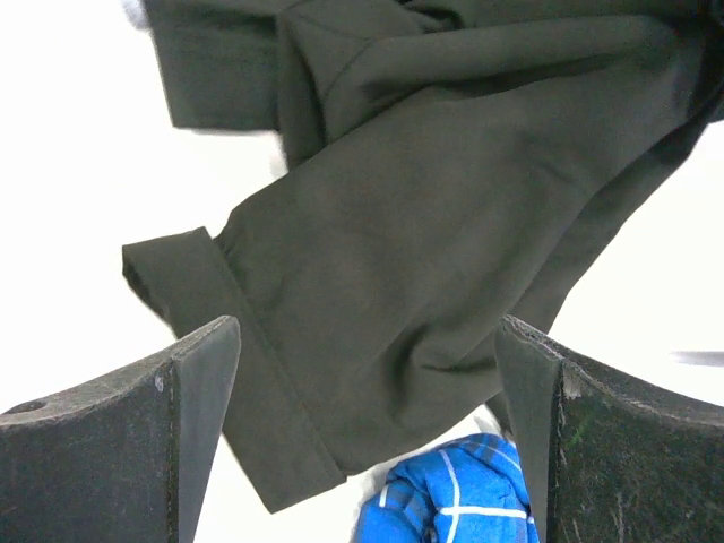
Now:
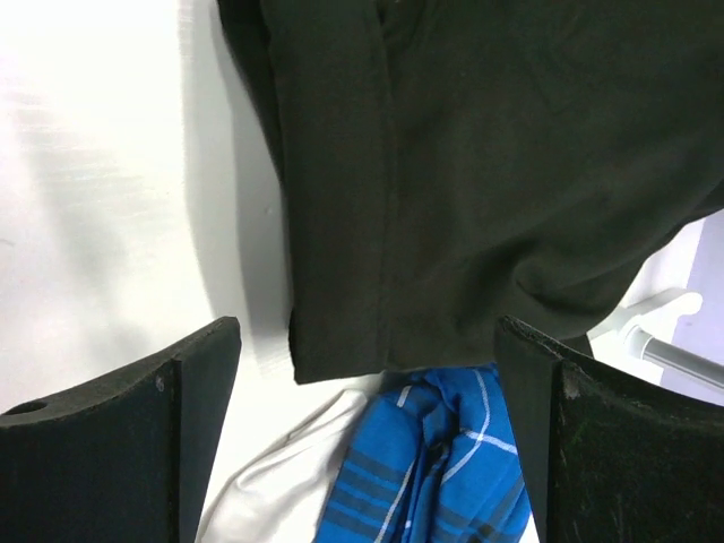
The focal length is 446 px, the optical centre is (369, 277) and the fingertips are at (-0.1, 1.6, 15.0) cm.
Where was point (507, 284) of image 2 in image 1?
[413, 372]
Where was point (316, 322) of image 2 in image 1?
[257, 462]
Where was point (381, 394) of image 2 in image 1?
[367, 501]
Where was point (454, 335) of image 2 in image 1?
[393, 427]
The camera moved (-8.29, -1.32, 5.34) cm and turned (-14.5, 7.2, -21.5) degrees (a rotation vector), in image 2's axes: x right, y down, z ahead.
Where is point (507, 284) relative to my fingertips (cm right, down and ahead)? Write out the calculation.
Match in image 1: (413, 372)
Lens distortion: small
With the camera's turn undone = (413, 372) rotated by (14.5, -7.2, 21.5) degrees = (341, 259)
Parallax in x = 341 - 507 = -166 px
Pixels from centre = 341 - 369 = -28 px
Depth = (focal length * move right - pixels from centre * move ahead) / parallax = (446 * (-8.29) - (-28) * 5.34) / (-166) = (-3697.34 - (-149.52)) / (-166) = -3547.82 / (-166) = 21.4 cm
Right of the camera = (x - centre x) * depth / focal length = (507 - 369) * 21.4 / 446 = 6.6 cm
Down from the camera = (y - centre y) * depth / focal length = (284 - 277) * 21.4 / 446 = 0.3 cm
From the fingertips = (right, down, depth) - fingertips = (6.6, 0.3, 21.4) - (-0.1, 1.6, 15.0) = (6.7, -1.3, 6.4) cm
Would the fingertips close on that exact spot? no
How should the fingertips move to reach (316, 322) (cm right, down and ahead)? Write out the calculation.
Match in image 1: (257, 462)
Lens distortion: small
With the camera's turn undone = (257, 462) rotated by (14.5, -7.2, 21.5) degrees = (165, 285)
Parallax in x = 165 - 316 = -151 px
Pixels from centre = 165 - 369 = -204 px
Depth = (focal length * move right - pixels from centre * move ahead) / parallax = (446 * (-8.29) - (-204) * 5.34) / (-151) = (-3697.34 - (-1089.36)) / (-151) = -2607.98 / (-151) = 17.3 cm
Right of the camera = (x - centre x) * depth / focal length = (316 - 369) * 17.3 / 446 = -2.1 cm
Down from the camera = (y - centre y) * depth / focal length = (322 - 277) * 17.3 / 446 = 1.7 cm
From the fingertips = (right, down, depth) - fingertips = (-2.1, 1.7, 17.3) - (-0.1, 1.6, 15.0) = (-2.0, 0.1, 2.3) cm
Would the fingertips close on that exact spot? no
